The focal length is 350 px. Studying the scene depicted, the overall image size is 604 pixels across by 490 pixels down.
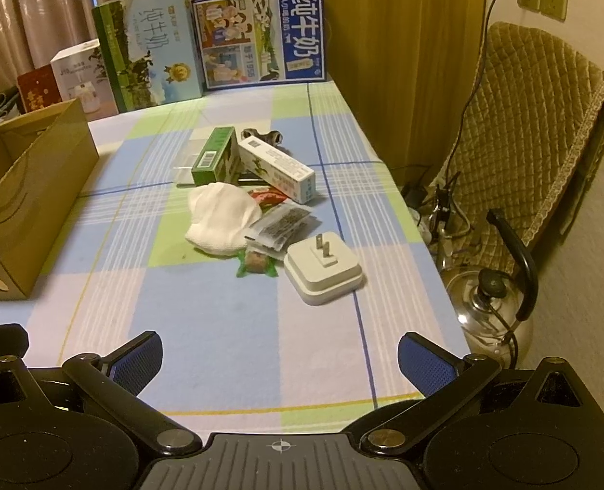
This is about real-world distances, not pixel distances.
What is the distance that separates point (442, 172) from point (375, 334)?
0.831 meters

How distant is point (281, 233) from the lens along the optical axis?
0.376 m

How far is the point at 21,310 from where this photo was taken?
1.099 feet

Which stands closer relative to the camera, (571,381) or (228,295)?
(571,381)

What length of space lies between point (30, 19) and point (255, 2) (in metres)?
1.410

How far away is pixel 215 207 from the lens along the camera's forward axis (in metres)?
0.392

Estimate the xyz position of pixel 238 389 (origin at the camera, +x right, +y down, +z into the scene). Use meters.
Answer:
(-0.052, 0.121, 0.281)

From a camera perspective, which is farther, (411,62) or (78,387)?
(411,62)

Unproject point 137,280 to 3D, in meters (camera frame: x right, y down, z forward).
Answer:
(-0.183, 0.040, 0.372)

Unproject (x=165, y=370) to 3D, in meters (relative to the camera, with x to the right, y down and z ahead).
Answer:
(-0.121, 0.112, 0.293)

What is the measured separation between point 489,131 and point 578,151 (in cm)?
30.9

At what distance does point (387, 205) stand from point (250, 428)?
31.3 cm

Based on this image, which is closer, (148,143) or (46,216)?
(46,216)

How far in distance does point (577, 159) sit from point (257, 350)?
657mm

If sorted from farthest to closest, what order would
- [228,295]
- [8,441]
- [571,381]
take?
[228,295] > [571,381] > [8,441]

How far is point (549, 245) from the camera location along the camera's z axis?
0.731 m

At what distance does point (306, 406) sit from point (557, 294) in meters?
0.762

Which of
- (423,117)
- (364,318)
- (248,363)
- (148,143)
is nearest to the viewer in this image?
(248,363)

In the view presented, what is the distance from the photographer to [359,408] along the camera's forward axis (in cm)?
26.6

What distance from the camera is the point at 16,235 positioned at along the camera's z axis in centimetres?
33.4

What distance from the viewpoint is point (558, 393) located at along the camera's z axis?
6.9cm

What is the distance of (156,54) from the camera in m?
0.652

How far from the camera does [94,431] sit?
51mm
